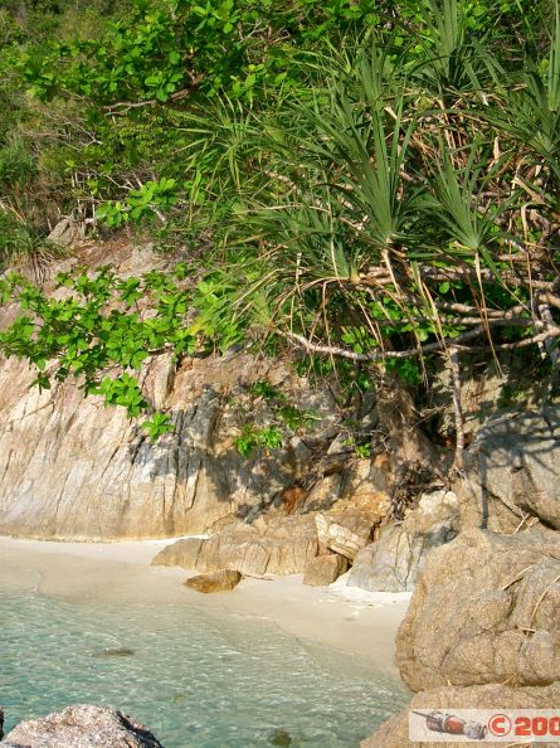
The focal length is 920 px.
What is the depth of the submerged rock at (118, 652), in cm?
695.7
